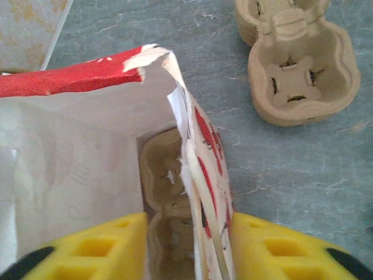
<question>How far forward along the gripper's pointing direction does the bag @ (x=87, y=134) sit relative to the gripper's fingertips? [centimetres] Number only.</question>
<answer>12.8</answer>
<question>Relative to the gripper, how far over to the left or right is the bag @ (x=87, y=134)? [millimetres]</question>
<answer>left by 97</answer>
